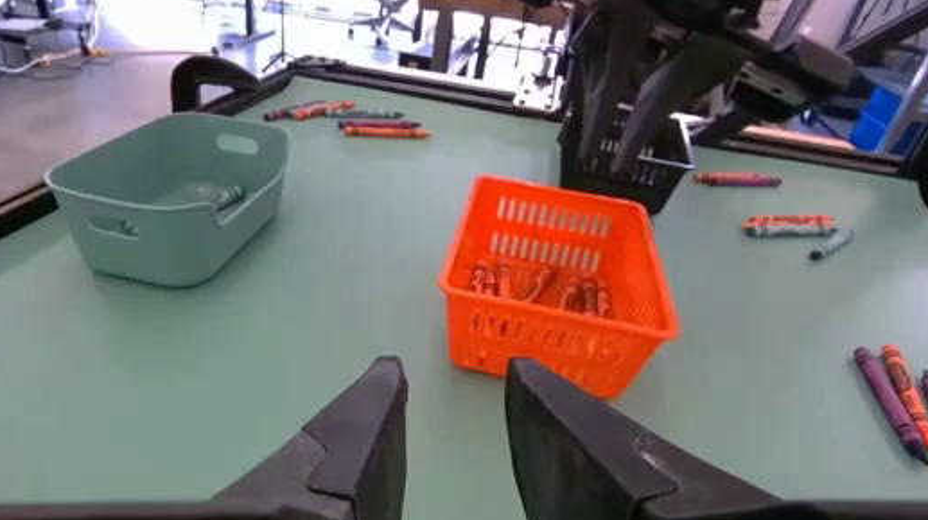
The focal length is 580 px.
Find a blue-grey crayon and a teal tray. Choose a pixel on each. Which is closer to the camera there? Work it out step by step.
Blue-grey crayon: pixel (840, 235), depth ≈ 52.7 cm
Teal tray: pixel (155, 235), depth ≈ 34.6 cm
Depths: 34.6 < 52.7
Closer to the camera: teal tray
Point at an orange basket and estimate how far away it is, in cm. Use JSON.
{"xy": [534, 228], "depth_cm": 42.4}
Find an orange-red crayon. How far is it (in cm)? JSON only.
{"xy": [892, 357], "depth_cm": 36.9}
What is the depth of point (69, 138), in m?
2.63
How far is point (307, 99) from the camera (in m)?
0.76
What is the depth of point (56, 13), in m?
3.56
